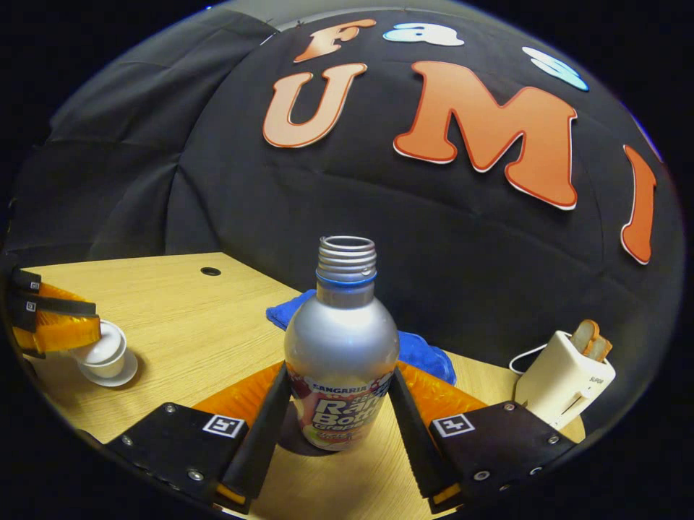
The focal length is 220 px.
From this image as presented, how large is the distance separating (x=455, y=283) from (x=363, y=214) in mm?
228

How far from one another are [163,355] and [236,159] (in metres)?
0.546

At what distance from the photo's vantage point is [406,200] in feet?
1.220

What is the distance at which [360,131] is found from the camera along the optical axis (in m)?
0.363

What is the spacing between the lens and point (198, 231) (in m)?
0.583

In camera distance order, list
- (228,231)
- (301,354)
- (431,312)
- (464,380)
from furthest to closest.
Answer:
1. (228,231)
2. (431,312)
3. (464,380)
4. (301,354)

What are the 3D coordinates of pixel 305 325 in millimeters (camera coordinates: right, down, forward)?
(-19, 34, 95)

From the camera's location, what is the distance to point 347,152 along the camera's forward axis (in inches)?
15.40

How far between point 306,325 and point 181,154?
78.2 cm

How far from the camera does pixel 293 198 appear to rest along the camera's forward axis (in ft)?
1.540

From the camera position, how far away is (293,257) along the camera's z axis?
50.2cm

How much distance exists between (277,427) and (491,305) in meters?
0.410

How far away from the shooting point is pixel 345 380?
8.5cm

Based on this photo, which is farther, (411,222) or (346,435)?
(411,222)

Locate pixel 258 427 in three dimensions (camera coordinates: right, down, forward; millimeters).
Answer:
(-36, 79, 57)

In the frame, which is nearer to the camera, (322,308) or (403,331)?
(322,308)

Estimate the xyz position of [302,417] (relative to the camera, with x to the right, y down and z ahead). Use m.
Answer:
(-0.028, 0.118, 0.105)

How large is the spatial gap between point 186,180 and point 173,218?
0.168m

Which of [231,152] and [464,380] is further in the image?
[231,152]

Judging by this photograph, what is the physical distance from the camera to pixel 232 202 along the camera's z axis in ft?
1.750

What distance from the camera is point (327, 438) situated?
0.103 metres

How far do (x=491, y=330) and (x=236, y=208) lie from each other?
70.9cm

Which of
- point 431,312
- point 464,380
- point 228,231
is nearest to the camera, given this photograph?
point 464,380
